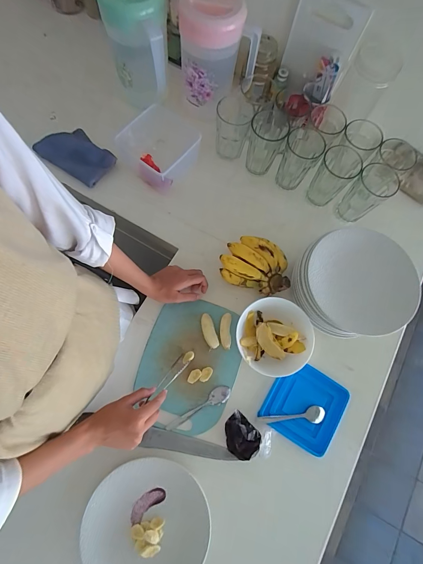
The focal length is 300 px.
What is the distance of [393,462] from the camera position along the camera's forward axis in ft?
4.05

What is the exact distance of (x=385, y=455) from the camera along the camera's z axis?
1.24 metres

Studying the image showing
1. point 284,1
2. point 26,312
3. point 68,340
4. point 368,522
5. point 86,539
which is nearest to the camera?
point 26,312

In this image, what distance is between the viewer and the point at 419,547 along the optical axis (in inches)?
46.09

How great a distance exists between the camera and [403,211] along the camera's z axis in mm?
717

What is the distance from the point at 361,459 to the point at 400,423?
0.773 ft

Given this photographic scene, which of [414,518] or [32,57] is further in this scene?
[414,518]

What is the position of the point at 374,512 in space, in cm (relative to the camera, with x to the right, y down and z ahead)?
(63.7, 90.1, 116.3)

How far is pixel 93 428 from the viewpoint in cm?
43.6

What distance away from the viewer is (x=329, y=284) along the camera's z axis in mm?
560

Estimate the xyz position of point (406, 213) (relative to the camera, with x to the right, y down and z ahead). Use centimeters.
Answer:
(46.9, -16.5, 71.6)

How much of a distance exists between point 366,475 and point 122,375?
1169 millimetres

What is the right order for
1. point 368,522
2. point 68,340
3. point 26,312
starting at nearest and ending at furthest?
1. point 26,312
2. point 68,340
3. point 368,522

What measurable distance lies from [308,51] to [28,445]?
905 millimetres

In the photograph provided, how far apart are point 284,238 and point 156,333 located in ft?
1.15

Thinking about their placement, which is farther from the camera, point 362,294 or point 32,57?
point 32,57

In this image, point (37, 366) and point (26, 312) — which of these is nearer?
point (26, 312)

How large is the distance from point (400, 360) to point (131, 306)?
4.186 feet

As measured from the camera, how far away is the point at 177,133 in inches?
27.06

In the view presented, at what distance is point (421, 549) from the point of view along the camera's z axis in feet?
3.83

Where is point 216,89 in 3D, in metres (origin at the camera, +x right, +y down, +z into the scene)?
(0.012, -0.427, 0.659)

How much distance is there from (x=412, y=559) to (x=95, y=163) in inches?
70.38

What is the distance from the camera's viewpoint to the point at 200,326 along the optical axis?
23.18 inches
